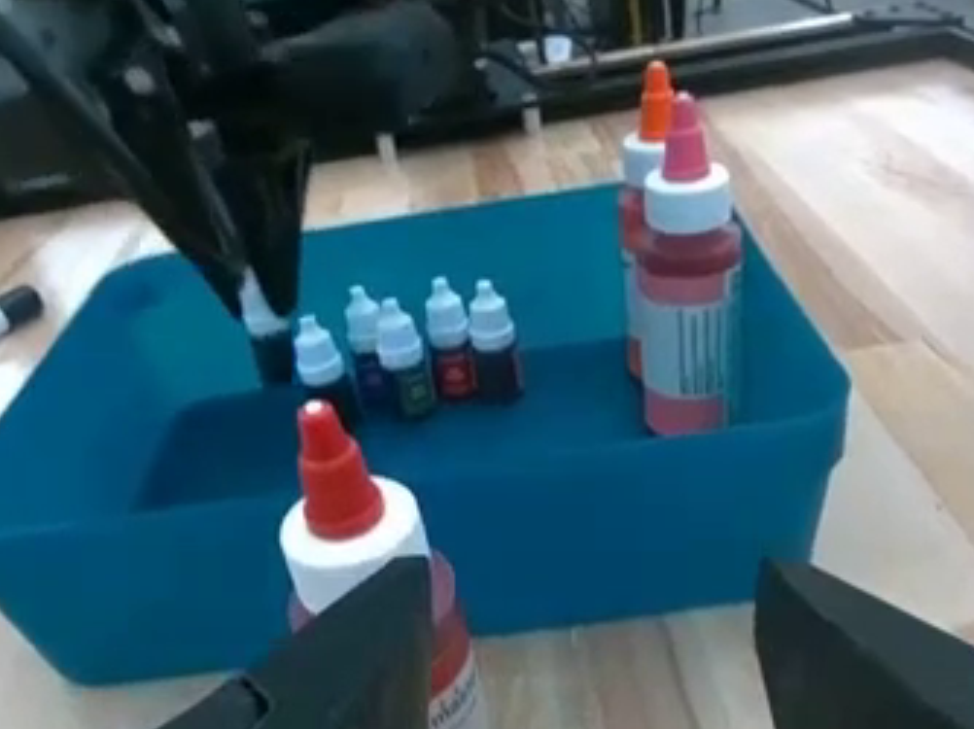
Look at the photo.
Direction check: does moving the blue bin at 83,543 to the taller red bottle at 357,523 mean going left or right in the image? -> right
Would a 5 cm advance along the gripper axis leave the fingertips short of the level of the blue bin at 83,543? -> yes
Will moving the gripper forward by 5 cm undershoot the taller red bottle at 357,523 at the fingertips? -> yes
